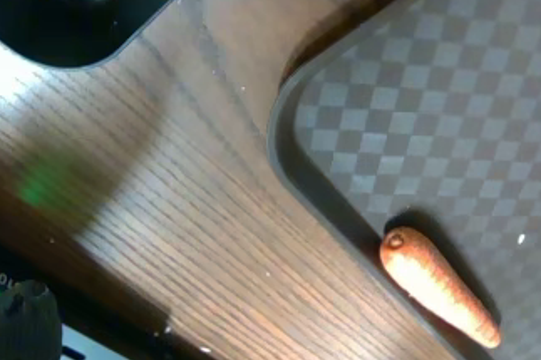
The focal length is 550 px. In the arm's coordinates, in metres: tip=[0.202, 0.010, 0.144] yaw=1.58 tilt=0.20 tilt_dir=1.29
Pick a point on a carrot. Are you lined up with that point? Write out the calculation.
Carrot: pixel (419, 268)
Spot straight below the gripper: (238, 18)
Error right in the image ≈ 0.085 m
Error up in the image ≈ -0.134 m
Image right, in the arm's axes = (cos(yaw), sin(yaw)) = (cos(1.58), sin(1.58)) = (-0.009, 1.000)
Image up, in the arm's axes = (-sin(yaw), cos(yaw)) = (-1.000, -0.009)
Move = error right * image right + error up * image up = 0.085 * (-0.009, 1.000) + (-0.134) * (-1.000, -0.009) = (0.133, 0.086) m
New position = tip + move = (0.202, 0.010) + (0.133, 0.086) = (0.335, 0.096) m
Distance to move = sqrt(0.133^2 + 0.086^2) = 0.158 m
Lined up (within 0.02 m)? 0.158 >= 0.02, so no
